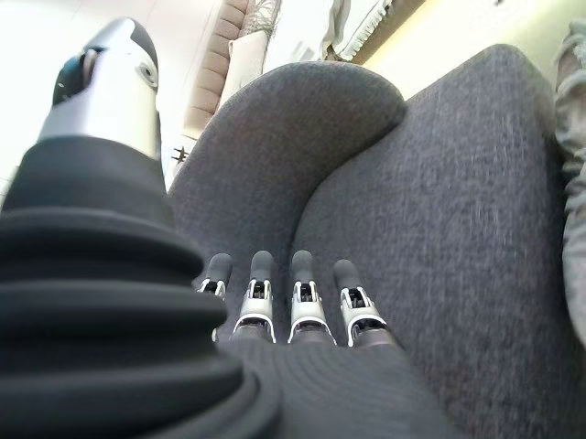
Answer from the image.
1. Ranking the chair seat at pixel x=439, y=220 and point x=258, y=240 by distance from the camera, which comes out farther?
I'd go with point x=258, y=240.
